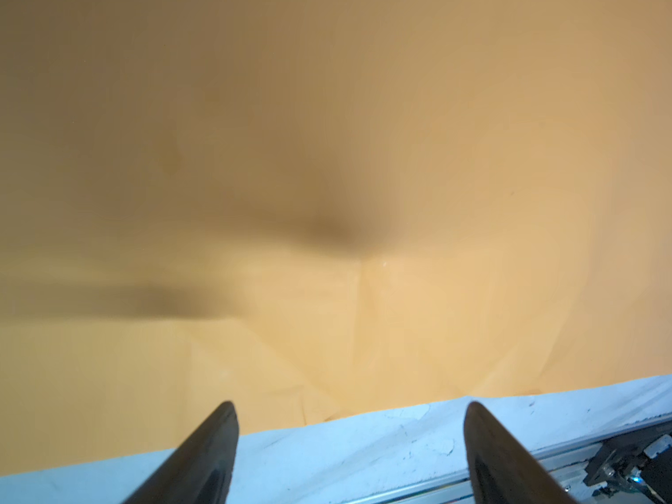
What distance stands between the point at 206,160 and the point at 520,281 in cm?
15.7

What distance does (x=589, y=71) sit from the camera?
111 mm

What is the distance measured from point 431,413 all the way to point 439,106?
0.558 feet

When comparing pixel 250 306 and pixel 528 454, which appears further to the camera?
pixel 250 306

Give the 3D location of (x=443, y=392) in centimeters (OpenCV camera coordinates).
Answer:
(6.7, 8.1, 18.1)

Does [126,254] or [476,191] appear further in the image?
[476,191]

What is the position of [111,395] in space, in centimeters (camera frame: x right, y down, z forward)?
(-8.8, 5.3, 12.4)

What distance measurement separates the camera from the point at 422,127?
4.17 inches

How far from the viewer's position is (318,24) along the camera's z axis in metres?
0.086

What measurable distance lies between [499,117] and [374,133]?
5.1 centimetres

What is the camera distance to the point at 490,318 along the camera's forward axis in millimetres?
162

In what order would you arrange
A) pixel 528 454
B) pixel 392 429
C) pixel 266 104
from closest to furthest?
pixel 528 454, pixel 266 104, pixel 392 429

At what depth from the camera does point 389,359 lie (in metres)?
0.155

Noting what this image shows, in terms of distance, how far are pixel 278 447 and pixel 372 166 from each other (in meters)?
0.145

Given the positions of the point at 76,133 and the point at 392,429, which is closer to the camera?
the point at 76,133

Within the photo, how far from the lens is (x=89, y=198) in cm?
9.3

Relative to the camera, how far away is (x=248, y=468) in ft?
0.539

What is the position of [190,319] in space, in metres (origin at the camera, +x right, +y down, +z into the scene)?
(-0.055, 0.024, 0.118)

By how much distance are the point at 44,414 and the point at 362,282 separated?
0.129m

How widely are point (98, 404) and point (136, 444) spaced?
0.027 metres

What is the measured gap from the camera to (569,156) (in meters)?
0.127

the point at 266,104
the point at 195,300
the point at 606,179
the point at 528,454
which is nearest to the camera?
the point at 528,454

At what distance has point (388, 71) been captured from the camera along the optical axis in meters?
0.095
